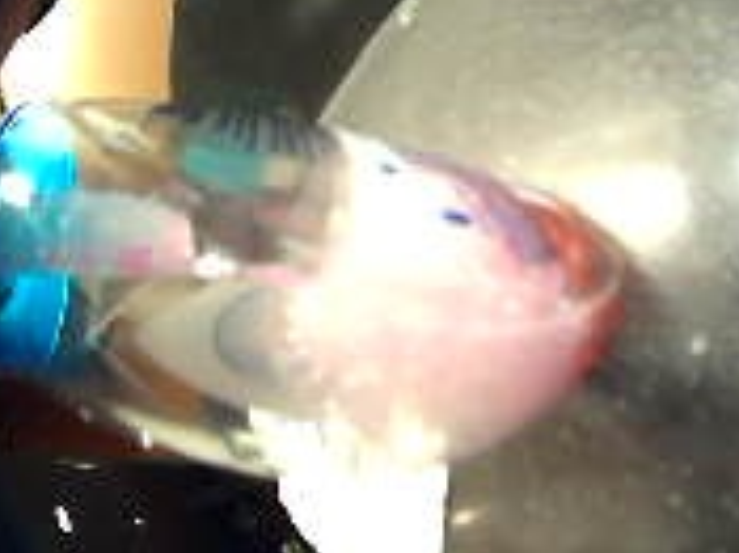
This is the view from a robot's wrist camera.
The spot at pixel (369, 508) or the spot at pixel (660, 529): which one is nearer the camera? the spot at pixel (660, 529)
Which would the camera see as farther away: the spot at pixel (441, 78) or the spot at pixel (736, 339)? the spot at pixel (441, 78)
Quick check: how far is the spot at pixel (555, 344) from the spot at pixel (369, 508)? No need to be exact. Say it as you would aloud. twenty-five centimetres
